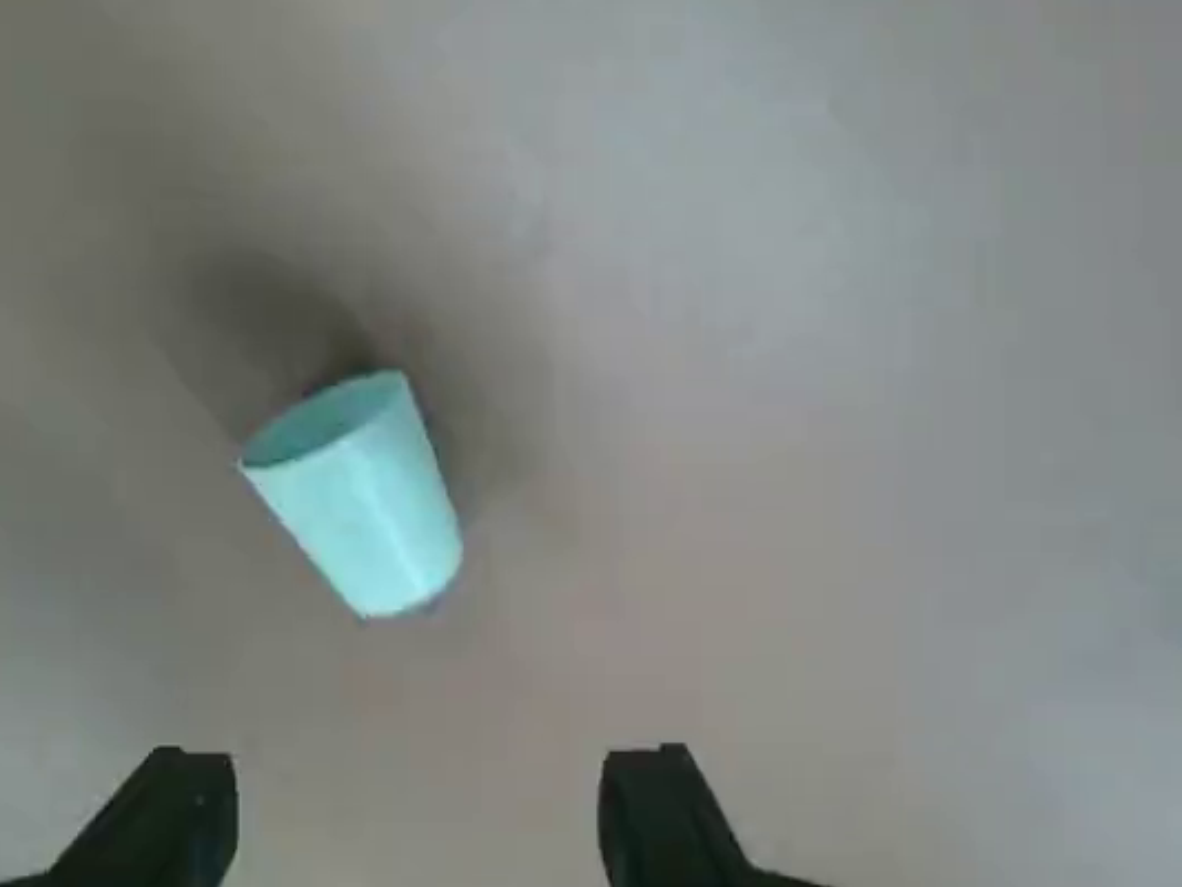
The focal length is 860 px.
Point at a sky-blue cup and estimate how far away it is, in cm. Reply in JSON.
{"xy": [342, 464], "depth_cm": 31.8}
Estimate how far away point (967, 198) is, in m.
0.338
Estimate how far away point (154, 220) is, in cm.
36.0
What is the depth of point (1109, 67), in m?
0.319
